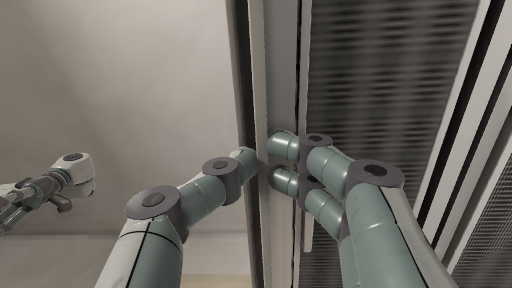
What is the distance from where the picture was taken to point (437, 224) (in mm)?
178

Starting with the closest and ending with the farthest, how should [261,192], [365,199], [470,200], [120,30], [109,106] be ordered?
[365,199] → [261,192] → [470,200] → [120,30] → [109,106]

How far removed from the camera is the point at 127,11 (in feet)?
3.681

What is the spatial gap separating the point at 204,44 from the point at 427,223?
1249 mm

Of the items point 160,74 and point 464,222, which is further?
point 160,74

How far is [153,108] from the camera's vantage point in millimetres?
1338

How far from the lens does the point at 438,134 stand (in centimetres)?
14.5

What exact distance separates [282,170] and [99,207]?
207.6 centimetres

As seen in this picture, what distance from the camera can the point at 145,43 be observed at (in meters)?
1.183

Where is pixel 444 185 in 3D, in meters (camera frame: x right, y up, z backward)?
(0.144, -0.032, -0.162)

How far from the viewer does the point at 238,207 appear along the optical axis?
164.4 centimetres

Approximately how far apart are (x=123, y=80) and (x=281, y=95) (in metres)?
1.438

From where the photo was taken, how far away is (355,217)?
6.1 cm

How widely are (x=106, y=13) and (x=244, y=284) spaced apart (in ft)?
5.778

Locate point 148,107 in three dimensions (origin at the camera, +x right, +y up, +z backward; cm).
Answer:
(-67.7, 23.0, -133.6)

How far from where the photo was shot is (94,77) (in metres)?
1.271

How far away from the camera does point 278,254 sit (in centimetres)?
19.9

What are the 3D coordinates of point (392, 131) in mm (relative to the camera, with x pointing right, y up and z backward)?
(94, 9, -146)

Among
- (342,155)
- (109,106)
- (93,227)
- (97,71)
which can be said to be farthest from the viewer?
(93,227)

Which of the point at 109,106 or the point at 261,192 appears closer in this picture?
the point at 261,192

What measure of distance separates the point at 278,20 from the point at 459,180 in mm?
176

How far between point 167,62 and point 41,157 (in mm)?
1208

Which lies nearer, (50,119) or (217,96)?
(217,96)
